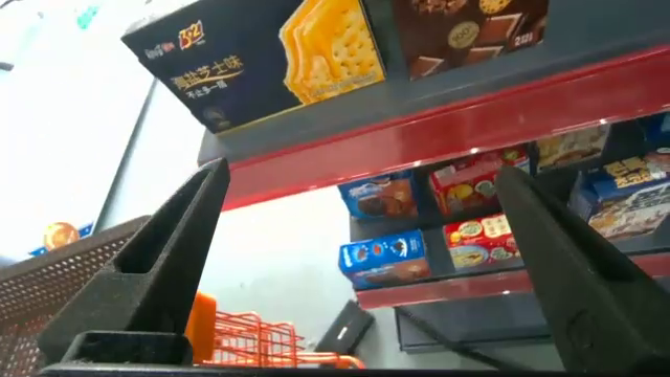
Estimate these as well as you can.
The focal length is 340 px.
[request] Which of these two is further from the camera: the black cracker box @ [262, 58], the brown cookie box @ [472, 25]?
[reply] The black cracker box.
[request] Which is more close to camera, the brown basket @ [63, 278] or the shelf @ [440, 125]?
[reply] The shelf.
[request] depth of point [253, 135]
In centimeters, please.
[reply] 29.3 cm.
[request] The shelf @ [440, 125] to the brown basket @ [63, 278], how far? In centimeters, please.
[reply] 50.4 cm.
[request] Guess how far point [647, 123] is from the lens. In centimeters, please.
[reply] 52.7 cm.
[request] What distance separates point [566, 117] from the camera? In centimeters, please.
[reply] 22.7 cm.
[request] Does point [551, 204] fall at a range of less than 13 cm from the camera?
[reply] Yes.
